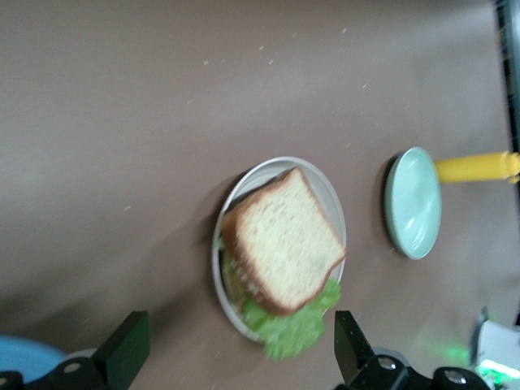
Question: Which way should you move, and how far in each direction, so you point directly at the beige plate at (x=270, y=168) in inches? Roughly is fine.
Answer: right by 1; up by 3

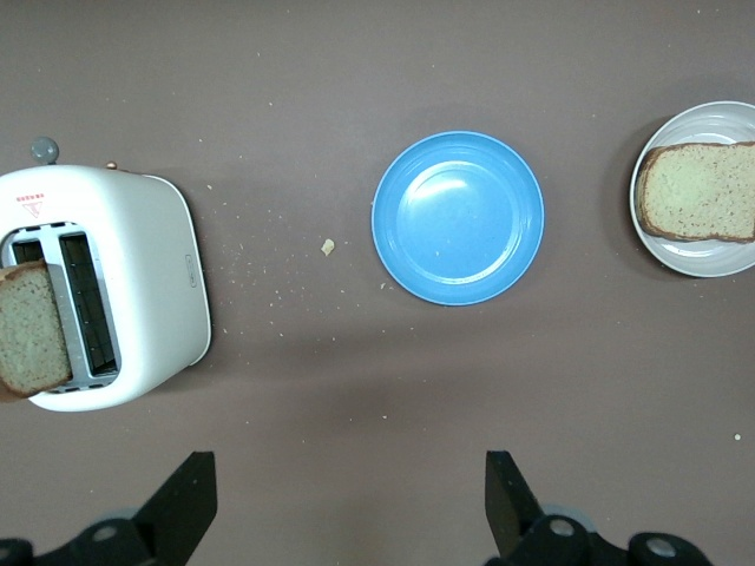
Question: Which way should you move, and how far in each direction, so you point directly at the blue plate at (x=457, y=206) in inches? Roughly is fine.
Answer: right by 4; up by 5

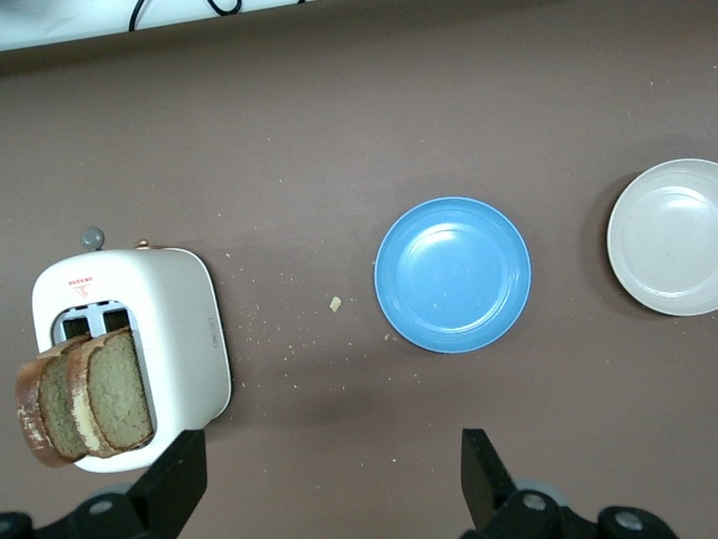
Question: Which way should you move, and how far in each direction, so you point directly at the blue plate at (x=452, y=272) in inches? Roughly is fine.
Answer: right by 5; up by 1

